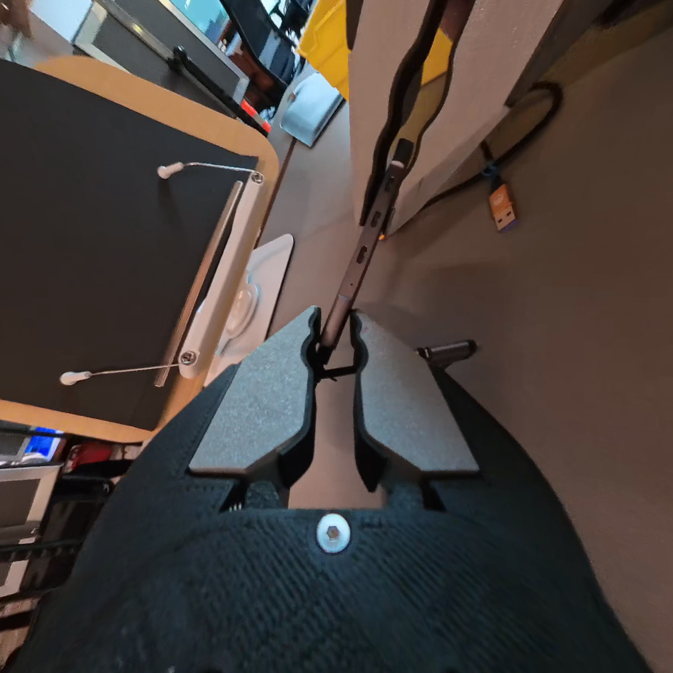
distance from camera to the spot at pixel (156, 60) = 64.5 centimeters
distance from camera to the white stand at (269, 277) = 38.9 centimeters
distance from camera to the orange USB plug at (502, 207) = 18.2 centimeters
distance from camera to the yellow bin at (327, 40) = 27.9 centimeters
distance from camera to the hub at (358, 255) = 12.9 centimeters
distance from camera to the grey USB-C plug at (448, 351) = 13.9 centimeters
